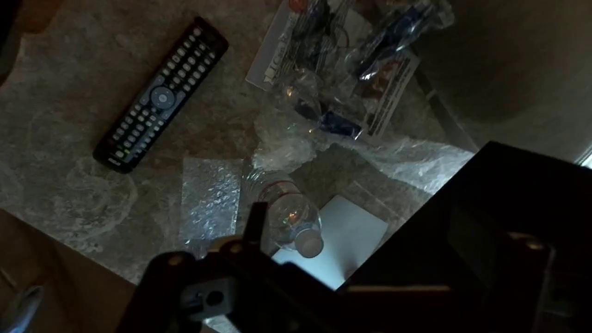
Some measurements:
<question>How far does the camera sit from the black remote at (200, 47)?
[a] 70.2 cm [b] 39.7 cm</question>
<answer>b</answer>
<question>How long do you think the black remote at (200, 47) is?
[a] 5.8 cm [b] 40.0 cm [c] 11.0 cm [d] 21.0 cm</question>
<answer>d</answer>
